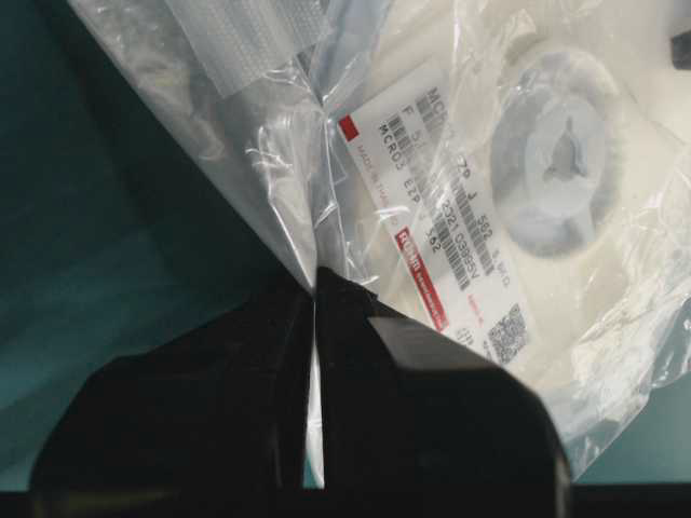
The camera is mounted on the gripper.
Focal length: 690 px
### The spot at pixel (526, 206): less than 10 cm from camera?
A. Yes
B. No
B.

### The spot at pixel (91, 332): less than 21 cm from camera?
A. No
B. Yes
B.

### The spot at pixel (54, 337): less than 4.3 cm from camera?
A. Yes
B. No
B.

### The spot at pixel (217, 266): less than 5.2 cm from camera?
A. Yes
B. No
B.

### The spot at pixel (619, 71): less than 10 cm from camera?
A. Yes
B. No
B.

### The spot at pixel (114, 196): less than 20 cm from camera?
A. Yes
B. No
A.

